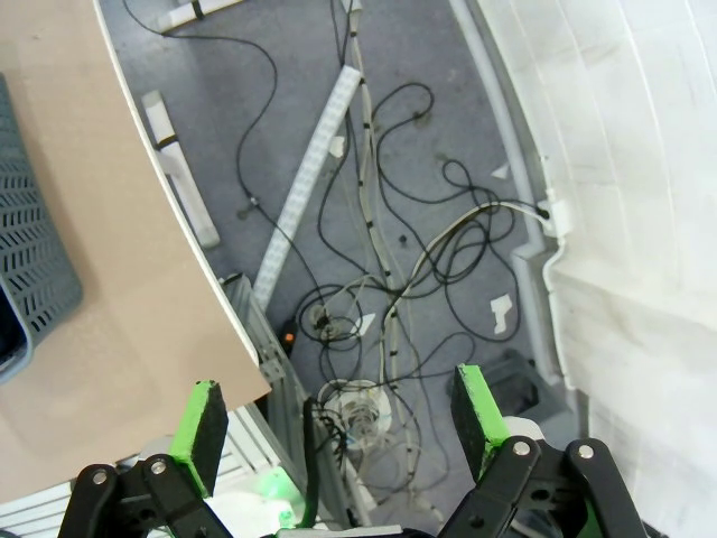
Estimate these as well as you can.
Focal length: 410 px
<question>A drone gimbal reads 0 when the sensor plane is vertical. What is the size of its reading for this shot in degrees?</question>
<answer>73</answer>
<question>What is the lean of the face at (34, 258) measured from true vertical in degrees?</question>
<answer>2</answer>
